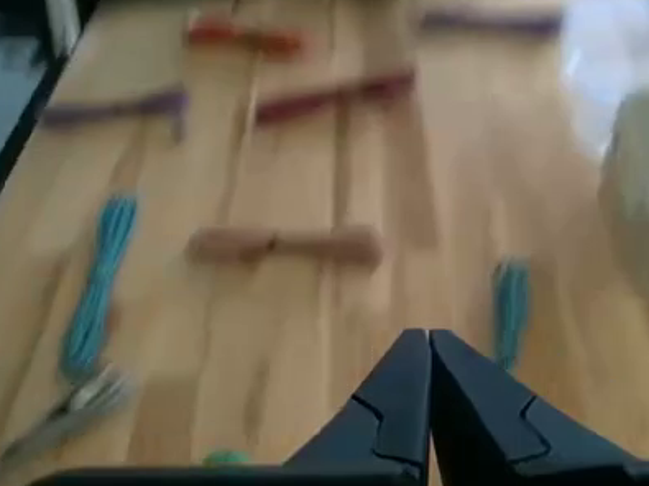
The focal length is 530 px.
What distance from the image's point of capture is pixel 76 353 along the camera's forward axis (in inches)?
15.63

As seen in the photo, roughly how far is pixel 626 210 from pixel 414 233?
0.158 metres

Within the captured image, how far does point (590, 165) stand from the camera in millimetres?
438

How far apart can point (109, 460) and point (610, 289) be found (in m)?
0.364

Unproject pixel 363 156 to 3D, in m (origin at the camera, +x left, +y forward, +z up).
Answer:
(-0.038, 0.488, 0.079)

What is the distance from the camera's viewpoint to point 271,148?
513 millimetres

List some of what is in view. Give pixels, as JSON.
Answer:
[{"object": "teal cable", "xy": [508, 306]}]

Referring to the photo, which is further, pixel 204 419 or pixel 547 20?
pixel 547 20

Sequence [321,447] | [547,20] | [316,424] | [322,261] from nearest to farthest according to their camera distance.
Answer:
[321,447]
[316,424]
[322,261]
[547,20]

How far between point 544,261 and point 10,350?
41.0 centimetres

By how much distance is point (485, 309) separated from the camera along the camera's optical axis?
0.374 m

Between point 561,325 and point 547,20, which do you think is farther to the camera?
point 547,20

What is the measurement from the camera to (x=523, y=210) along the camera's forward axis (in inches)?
16.58

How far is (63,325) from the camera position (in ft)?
1.405

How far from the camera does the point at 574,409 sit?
32.1 centimetres

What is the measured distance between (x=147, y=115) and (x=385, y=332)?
35.6cm

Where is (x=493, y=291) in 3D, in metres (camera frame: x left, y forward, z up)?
(-0.126, 0.382, -0.036)

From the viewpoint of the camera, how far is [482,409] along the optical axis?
0.224 ft
